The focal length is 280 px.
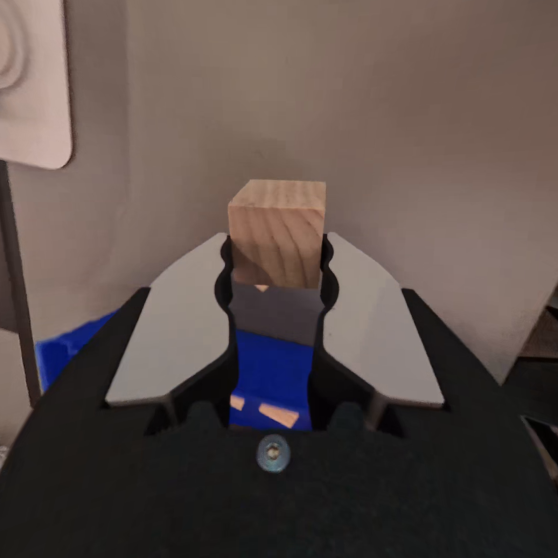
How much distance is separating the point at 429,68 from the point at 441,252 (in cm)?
15.0

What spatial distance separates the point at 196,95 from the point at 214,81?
21mm

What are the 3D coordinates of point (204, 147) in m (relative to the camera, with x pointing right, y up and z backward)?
(-0.071, 0.128, -0.263)

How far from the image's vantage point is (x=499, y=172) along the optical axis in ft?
0.724

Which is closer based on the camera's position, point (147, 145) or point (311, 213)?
point (311, 213)

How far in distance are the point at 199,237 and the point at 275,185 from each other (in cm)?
18.9

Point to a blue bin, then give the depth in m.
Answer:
[269,368], 0.266 m

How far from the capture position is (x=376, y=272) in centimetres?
10.0

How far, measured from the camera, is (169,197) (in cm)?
29.0

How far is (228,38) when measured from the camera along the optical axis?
0.736 ft

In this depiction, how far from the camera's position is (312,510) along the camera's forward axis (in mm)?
46

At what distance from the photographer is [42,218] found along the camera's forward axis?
0.335 meters

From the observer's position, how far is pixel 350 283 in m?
0.095

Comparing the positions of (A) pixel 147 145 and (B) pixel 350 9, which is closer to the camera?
(B) pixel 350 9

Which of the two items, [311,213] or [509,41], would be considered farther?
[509,41]

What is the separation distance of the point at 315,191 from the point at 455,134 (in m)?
0.176

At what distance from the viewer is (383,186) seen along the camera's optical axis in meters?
0.243

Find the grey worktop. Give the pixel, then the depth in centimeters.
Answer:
(378, 84), 21.5 centimeters

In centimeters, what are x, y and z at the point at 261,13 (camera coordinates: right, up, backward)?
(-1.4, 21.8, -21.3)
